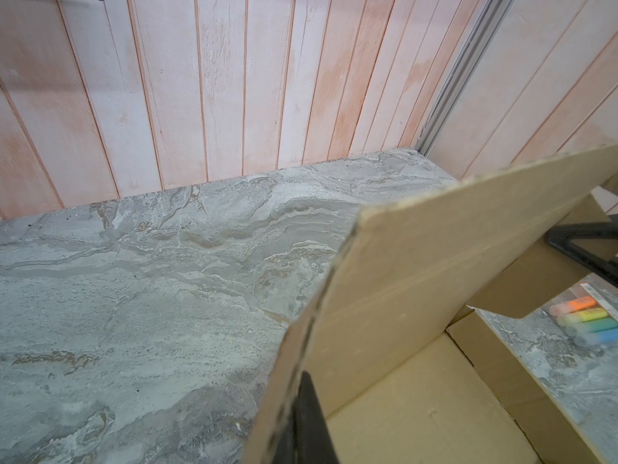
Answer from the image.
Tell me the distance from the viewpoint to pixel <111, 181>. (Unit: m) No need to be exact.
0.38 m.

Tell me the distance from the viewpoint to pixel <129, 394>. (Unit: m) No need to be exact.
0.24 m.

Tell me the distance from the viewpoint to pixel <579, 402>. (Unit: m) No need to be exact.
0.35 m.

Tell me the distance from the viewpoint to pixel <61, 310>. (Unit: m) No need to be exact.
0.27 m.

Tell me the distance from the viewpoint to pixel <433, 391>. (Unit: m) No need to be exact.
0.29 m.

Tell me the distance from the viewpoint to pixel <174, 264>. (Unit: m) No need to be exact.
0.34 m.

